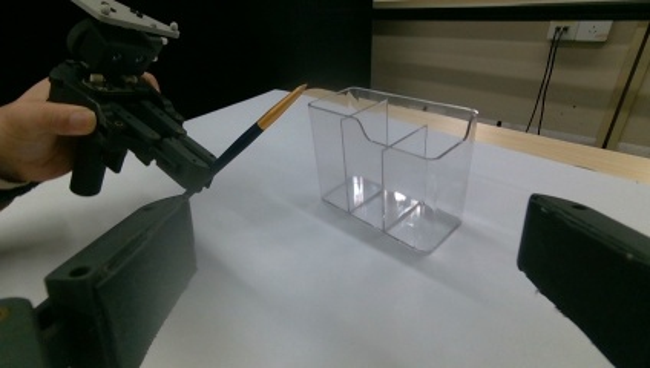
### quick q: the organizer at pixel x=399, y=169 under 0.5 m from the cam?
yes

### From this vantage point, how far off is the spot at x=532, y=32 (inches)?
48.4 in

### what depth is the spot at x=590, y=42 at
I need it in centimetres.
112.8 cm

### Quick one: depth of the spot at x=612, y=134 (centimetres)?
120.9 cm

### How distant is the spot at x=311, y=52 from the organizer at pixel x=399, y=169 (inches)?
47.2 in

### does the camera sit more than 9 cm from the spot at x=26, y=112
yes

